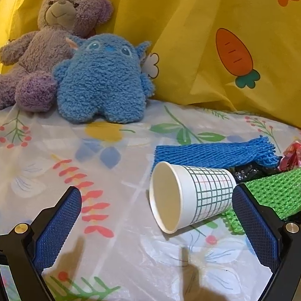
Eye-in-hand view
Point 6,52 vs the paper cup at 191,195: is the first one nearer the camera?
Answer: No.
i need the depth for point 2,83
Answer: About 0.302 m.
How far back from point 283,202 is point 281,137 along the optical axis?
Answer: About 0.196 m.
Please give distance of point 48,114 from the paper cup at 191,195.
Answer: About 0.296 m.
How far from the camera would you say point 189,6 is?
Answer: About 0.280 m.
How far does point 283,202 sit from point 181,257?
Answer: About 0.128 m.
